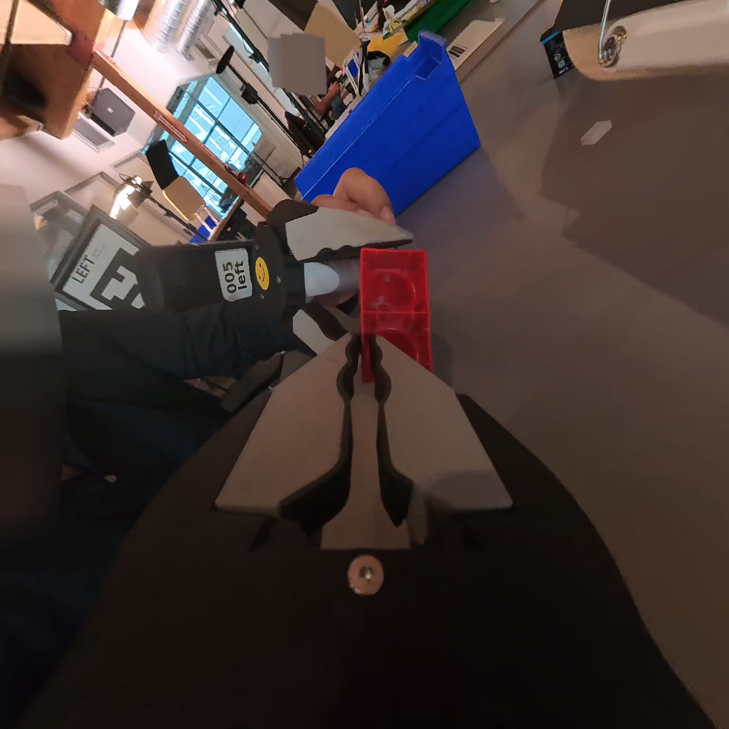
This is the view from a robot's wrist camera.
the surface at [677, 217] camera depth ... 16.4 centimetres
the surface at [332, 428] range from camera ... 8.2 centimetres
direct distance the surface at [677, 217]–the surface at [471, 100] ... 41.0 centimetres
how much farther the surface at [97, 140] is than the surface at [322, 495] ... 454.6 centimetres
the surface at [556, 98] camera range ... 29.8 centimetres
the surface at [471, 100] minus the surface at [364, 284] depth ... 29.6 centimetres
